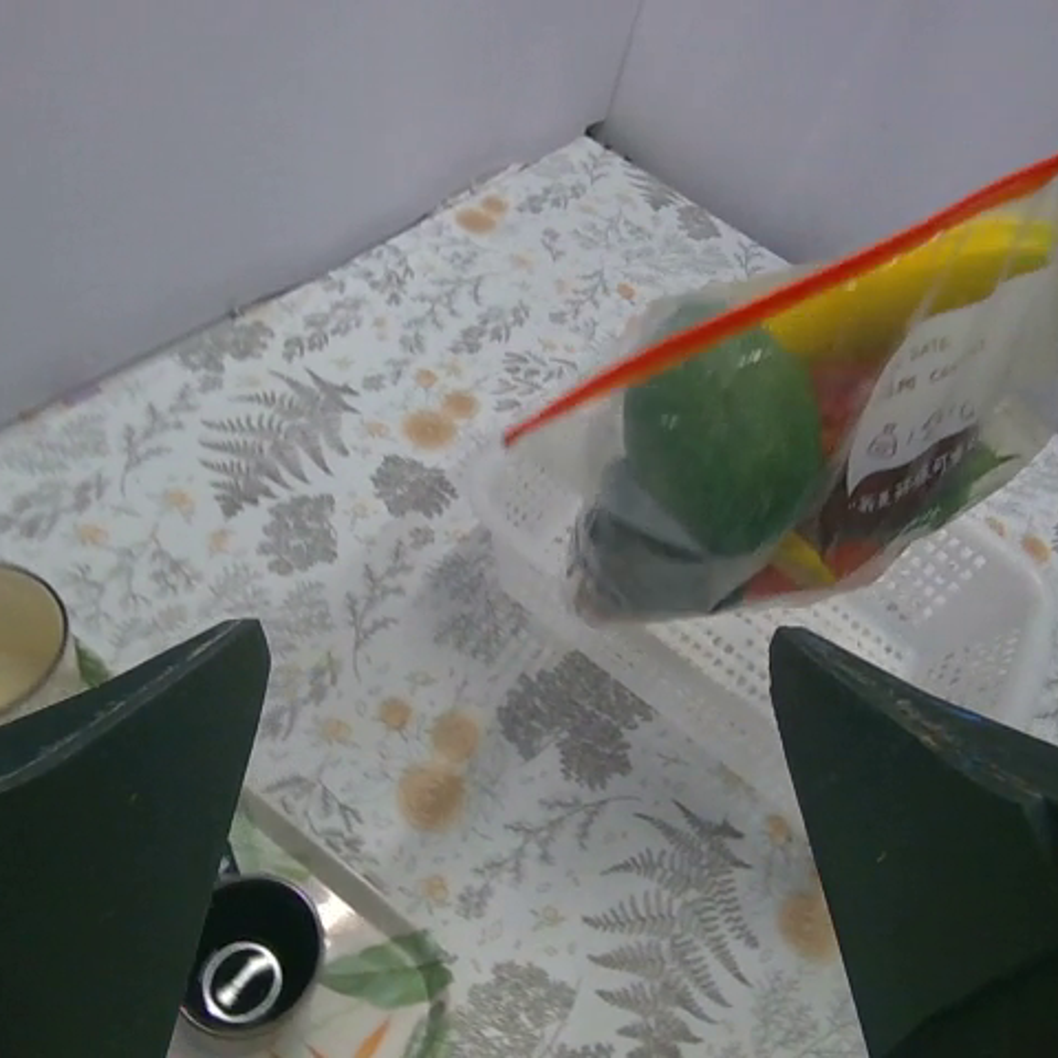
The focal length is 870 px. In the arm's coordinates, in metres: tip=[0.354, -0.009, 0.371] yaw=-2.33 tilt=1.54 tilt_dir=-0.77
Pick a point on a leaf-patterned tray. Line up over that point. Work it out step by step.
Leaf-patterned tray: at (375, 1003)
Where the gripper would land: (331, 1000)
Gap right in the image ≈ 0.022 m
Gap up in the image ≈ 0.000 m
Image right, in the arm's axes = (cos(yaw), sin(yaw)) = (cos(-2.33), sin(-2.33)) = (-0.688, -0.725)
Image up, in the arm's axes = (-sin(yaw), cos(yaw)) = (0.725, -0.688)
Move = gap right · image right + gap up · image up = 0.022 · (-0.688, -0.725) + 0.000 · (0.725, -0.688) = (-0.015, -0.016) m
Target = tip + move = (0.354, -0.009) + (-0.015, -0.016) = (0.339, -0.025) m
Distance to move = √((-0.015)² + (-0.016)²) = 0.022 m
Lined up before the move (within 0.02 m)? 0.022 ≥ 0.02, so no
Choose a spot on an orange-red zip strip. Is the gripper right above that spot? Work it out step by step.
Orange-red zip strip: at (1032, 177)
Where the gripper would land: (331, 1000)
Gap right in the image ≈ 0.148 m
Gap up in the image ≈ 0.162 m
Image right, in the arm's axes = (cos(yaw), sin(yaw)) = (cos(-2.33), sin(-2.33)) = (-0.688, -0.725)
Image up, in the arm's axes = (-sin(yaw), cos(yaw)) = (0.725, -0.688)
Move = gap right · image right + gap up · image up = 0.148 · (-0.688, -0.725) + 0.162 · (0.725, -0.688) = (0.016, -0.219) m
Target = tip + move = (0.354, -0.009) + (0.016, -0.219) = (0.370, -0.228) m
Distance to move = √(0.016² + (-0.219)²) = 0.220 m
Lined up (within 0.02 m)? 0.220 ≥ 0.02, so no
